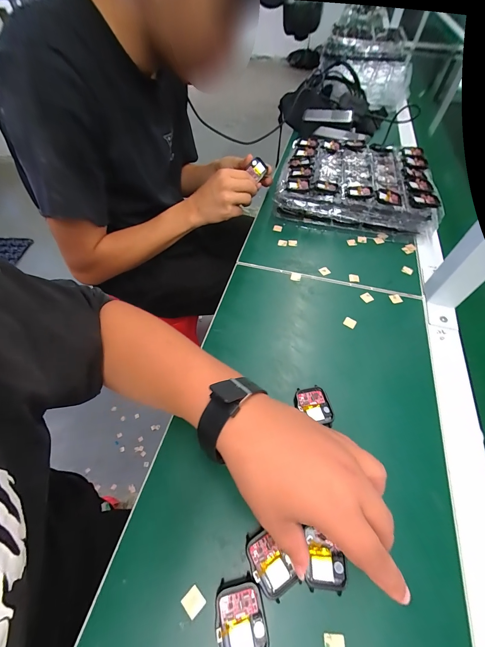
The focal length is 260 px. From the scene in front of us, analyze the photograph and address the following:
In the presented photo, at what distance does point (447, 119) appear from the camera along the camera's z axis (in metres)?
1.674

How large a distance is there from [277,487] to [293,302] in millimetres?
273

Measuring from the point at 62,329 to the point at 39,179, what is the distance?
0.299 m

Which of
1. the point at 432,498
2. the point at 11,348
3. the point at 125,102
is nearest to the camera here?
the point at 11,348

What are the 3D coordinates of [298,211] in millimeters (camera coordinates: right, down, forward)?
(108, -214, 507)

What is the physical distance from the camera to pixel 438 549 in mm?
234

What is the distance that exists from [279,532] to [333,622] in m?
0.103

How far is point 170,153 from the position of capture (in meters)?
0.614

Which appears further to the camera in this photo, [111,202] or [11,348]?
[111,202]

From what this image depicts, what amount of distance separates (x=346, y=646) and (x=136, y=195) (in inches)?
25.13

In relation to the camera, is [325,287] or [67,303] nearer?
[67,303]

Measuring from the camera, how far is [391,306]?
0.399 meters

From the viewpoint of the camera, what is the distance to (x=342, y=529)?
0.170 metres

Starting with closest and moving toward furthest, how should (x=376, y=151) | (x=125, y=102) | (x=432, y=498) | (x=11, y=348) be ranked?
(x=11, y=348), (x=432, y=498), (x=125, y=102), (x=376, y=151)

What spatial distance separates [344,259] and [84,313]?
0.407m

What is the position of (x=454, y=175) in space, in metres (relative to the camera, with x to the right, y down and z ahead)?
(1.366, -0.957, 1.702)

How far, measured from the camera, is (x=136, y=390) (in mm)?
264

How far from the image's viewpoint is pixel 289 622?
213mm

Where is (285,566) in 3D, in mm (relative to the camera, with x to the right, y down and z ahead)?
(37, 209, 227)

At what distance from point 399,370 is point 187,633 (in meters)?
0.340

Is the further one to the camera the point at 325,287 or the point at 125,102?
the point at 125,102

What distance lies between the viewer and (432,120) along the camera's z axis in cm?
174.5

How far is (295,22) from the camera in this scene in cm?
32.9
